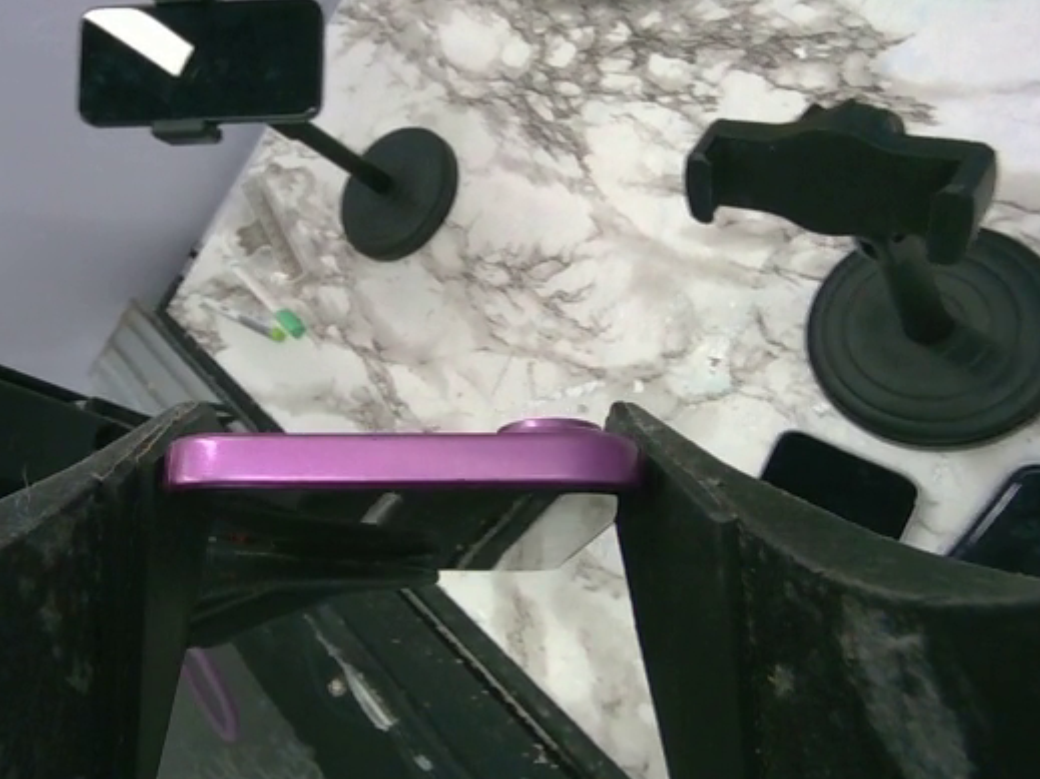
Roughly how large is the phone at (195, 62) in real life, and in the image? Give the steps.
Actual size ~ 14.3 cm
Edge pixels: (81, 66), (324, 58)
Size in the image = sqrt((324 - 81)**2 + (66 - 58)**2) = 243 px
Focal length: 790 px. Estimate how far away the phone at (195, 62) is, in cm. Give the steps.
Depth = focal length * actual size / size in the image = 790 * 14.3 / 243 = 46.5 cm
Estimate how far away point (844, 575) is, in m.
0.066
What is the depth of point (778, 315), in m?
0.428
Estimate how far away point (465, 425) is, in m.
0.531
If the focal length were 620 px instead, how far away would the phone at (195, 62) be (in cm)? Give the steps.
Depth = focal length * actual size / size in the image = 620 * 14.3 / 243 = 36.5 cm
